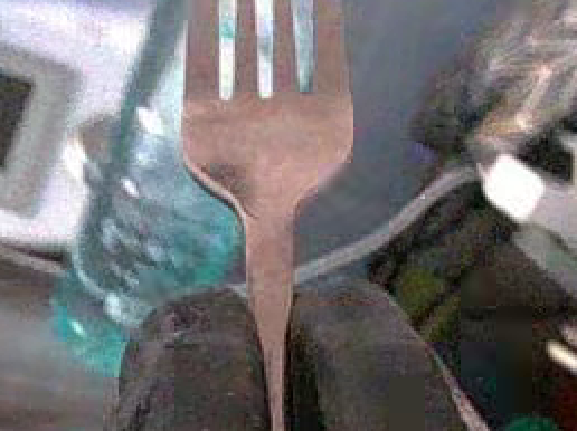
The nearer to the camera, of the spot at pixel [106, 206] and the spot at pixel [139, 367], is the spot at pixel [139, 367].
Measured from the camera, the spot at pixel [282, 369] is 9.0 centimeters away.
The front-to-back separation from the spot at pixel [341, 324] back to the metal fork located at [267, 144] is 4.2 centimeters.
The z-distance from the camera to the spot at pixel [524, 161] is 61.5 centimeters.
The spot at pixel [226, 164] and the spot at pixel [130, 237] differ in depth, and the closer of them is the spot at pixel [226, 164].
distance from the metal fork located at [267, 144] to the spot at pixel [282, 369] is roughly 4.1 centimeters
